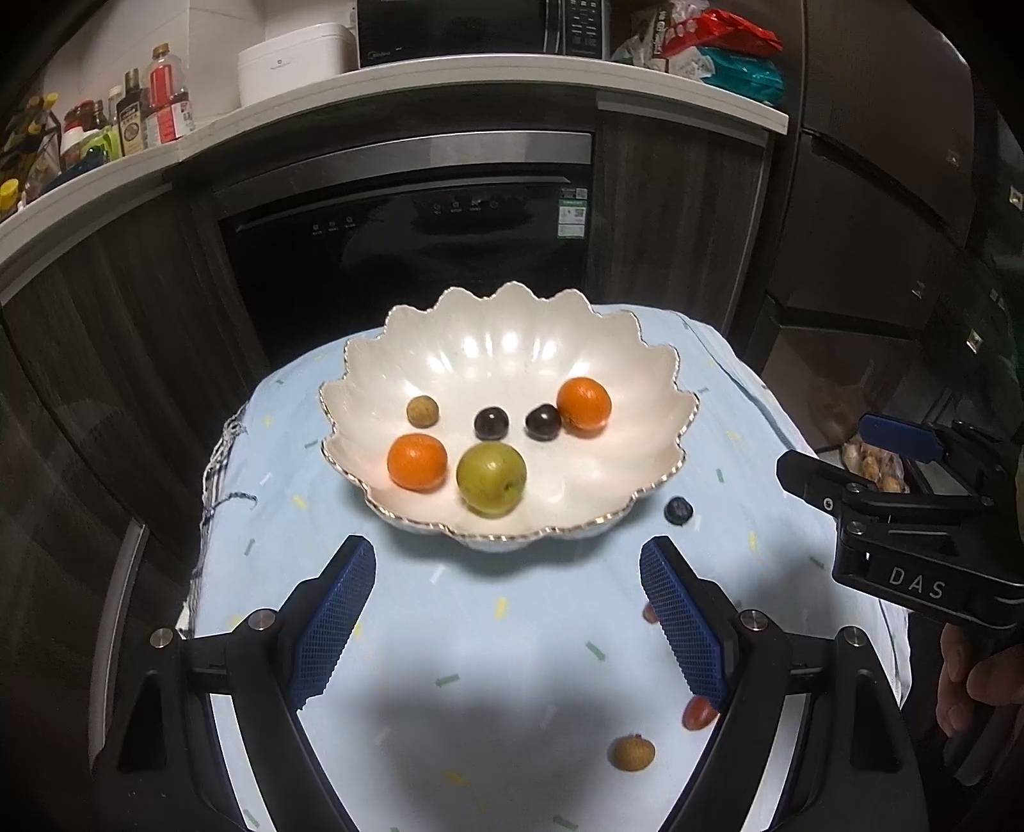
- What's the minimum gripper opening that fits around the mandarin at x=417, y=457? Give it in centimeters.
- It's about 4.3 cm across.
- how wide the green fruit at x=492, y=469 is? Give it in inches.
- Around 1.8 in across.
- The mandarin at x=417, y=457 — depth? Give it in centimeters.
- Its depth is about 26.6 cm.
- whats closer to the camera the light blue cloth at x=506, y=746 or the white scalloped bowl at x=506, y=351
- It looks like the light blue cloth is nearer.
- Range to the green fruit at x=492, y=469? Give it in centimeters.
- Its depth is about 25.1 cm.
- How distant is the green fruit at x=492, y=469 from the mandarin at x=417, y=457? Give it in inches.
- Roughly 2.2 in in a straight line.
